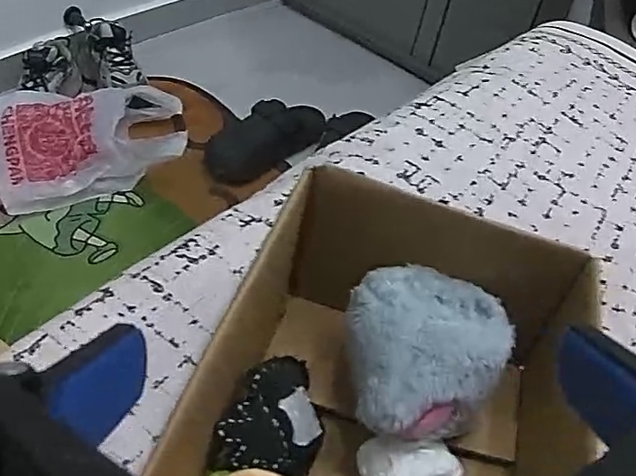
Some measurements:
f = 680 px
The answer for where the cardboard box at (342, 226) is vertically in the image relative to the grey-blue plush toy is up.
Centring the grey-blue plush toy horizontally in the photo means moving it to the left.
